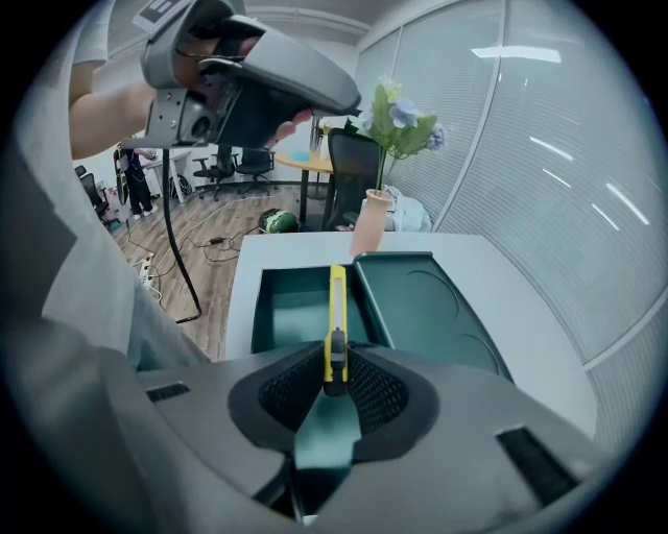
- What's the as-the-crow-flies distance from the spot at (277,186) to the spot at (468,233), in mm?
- Approximately 2999 millimetres.
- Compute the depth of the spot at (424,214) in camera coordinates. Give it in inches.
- 36.0 inches from the camera.
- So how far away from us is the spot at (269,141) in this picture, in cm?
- The spot at (269,141) sits about 11.0 centimetres away.
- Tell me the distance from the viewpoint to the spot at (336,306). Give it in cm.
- The depth is 13.1 centimetres.
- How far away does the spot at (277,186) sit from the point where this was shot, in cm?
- 270.8 centimetres from the camera.
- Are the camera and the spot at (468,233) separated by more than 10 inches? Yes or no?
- Yes
